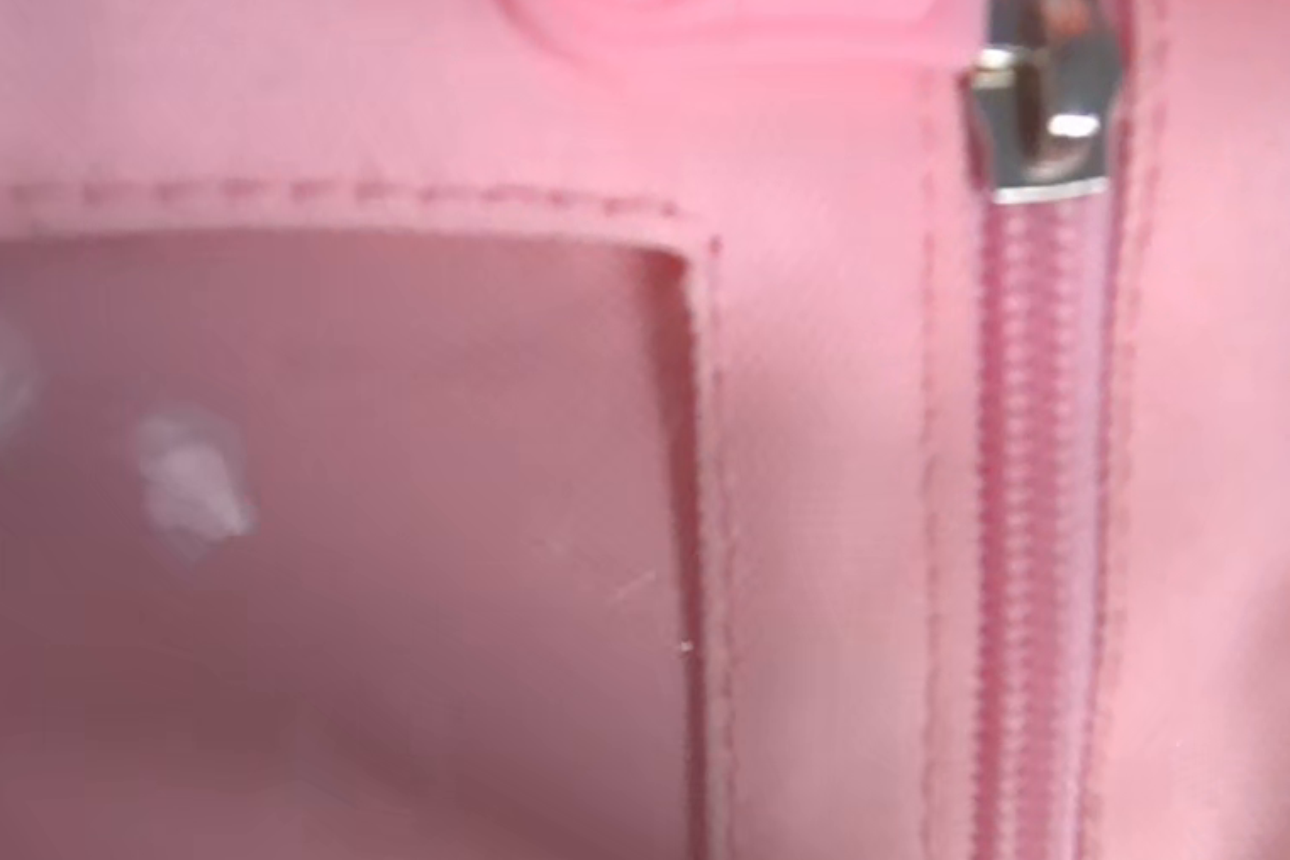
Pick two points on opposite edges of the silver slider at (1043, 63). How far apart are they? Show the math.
True size: about 1.0 cm
Edge pixels: (980, 56), (1122, 72)
Size in the image = sqrt((1122 - 980)^2 + (72 - 56)^2) = 143 px
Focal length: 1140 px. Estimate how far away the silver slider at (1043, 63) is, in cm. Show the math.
Depth = focal length * true size / size in the image = 1140 * 1.0 / 143 = 8.0 cm
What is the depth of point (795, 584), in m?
0.091
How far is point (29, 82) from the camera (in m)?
0.063
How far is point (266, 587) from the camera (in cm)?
8.4
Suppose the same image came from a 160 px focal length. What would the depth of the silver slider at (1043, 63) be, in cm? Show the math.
Depth = focal length * true size / size in the image = 160 * 1.0 / 143 = 1.1 cm
